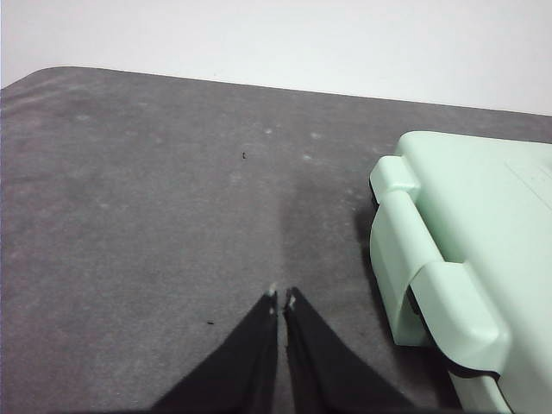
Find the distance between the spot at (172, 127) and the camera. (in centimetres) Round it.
Maybe 50 cm.

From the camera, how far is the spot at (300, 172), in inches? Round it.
17 in or so.

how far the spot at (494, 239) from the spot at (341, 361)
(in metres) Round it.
I'd say 0.17 m.

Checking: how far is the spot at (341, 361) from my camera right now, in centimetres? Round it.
8 cm or so.

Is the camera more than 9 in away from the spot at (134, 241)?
yep

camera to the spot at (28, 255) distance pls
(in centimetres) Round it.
Roughly 28 cm from the viewpoint.

